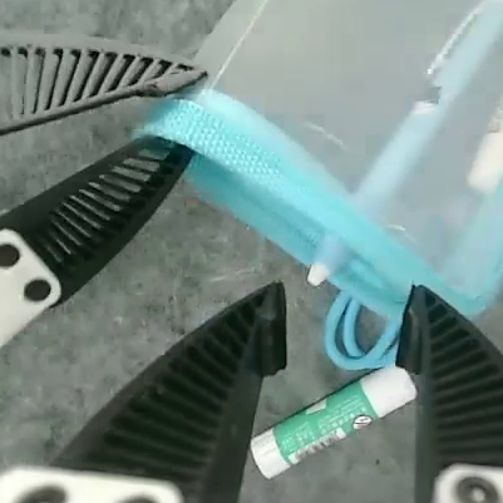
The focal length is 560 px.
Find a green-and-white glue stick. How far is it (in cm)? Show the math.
Pixel: (328, 422)
Edge pixels: (321, 399), (343, 438)
Apparent span = √((343 − 321)² + (438 − 399)²) = 45 px
Real span ≈ 2.0 cm
Distance = focal length × real span / apparent span = 560 × 2.0 / 45 = 24.9 cm
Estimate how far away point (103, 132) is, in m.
0.242
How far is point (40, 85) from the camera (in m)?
0.129
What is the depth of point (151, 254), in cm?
25.3
